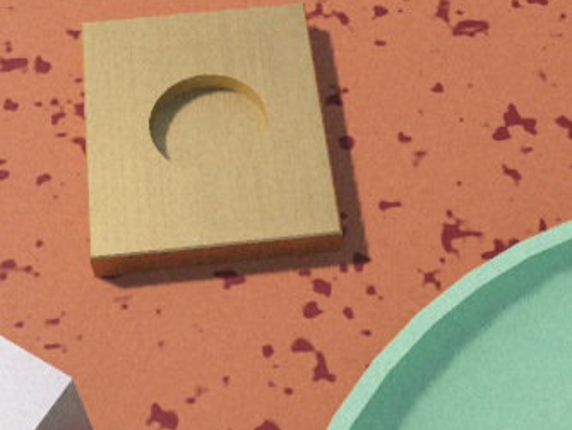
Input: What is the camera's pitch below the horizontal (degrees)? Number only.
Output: 60
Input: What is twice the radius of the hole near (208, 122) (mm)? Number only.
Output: 29
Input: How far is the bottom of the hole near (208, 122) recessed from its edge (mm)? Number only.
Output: 5
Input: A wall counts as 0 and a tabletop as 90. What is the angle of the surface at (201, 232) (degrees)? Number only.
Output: 90
